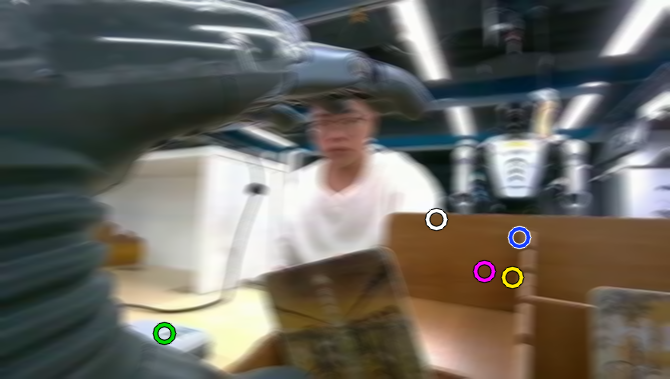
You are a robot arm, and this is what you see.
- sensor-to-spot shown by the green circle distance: 11.2 inches
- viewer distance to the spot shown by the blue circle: 8.5 inches
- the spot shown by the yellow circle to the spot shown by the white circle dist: 2.4 inches
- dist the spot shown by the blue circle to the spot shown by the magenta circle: 1.3 inches
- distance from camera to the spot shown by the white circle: 9.4 inches
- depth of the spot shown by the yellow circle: 8.6 inches
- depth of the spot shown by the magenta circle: 8.9 inches
